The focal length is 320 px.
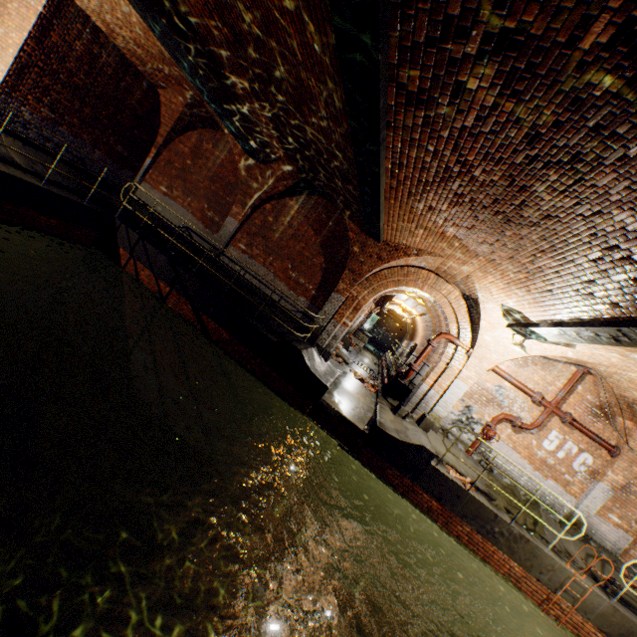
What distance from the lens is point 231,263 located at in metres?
12.3

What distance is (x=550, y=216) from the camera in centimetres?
439

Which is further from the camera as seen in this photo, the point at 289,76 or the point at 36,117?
the point at 36,117

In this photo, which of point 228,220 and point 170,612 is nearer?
point 170,612

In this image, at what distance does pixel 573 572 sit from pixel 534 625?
167 cm

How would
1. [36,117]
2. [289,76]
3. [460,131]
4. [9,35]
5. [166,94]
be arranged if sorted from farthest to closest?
[166,94]
[36,117]
[9,35]
[289,76]
[460,131]

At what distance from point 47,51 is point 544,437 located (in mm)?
18221

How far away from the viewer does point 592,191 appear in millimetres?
3551

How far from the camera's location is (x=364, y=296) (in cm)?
1129

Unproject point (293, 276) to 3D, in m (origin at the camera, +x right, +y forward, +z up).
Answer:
(-0.94, 11.80, 1.57)

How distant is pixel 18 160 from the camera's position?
8.60 m

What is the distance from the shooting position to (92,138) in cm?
1077

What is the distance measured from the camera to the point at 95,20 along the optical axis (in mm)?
8914

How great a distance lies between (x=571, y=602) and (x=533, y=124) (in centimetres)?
1084

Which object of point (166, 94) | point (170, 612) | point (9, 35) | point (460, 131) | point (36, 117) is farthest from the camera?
point (166, 94)

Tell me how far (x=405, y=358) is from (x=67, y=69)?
2246 cm

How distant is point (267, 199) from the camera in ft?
39.6

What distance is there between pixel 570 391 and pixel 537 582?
534 cm

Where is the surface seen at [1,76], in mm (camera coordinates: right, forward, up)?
(-8204, 8242, 6272)

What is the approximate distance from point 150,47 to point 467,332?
12.6m

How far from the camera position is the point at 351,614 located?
8.55 meters

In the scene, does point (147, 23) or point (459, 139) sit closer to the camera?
point (459, 139)

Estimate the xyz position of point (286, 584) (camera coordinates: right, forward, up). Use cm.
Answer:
(-85, 838, -701)
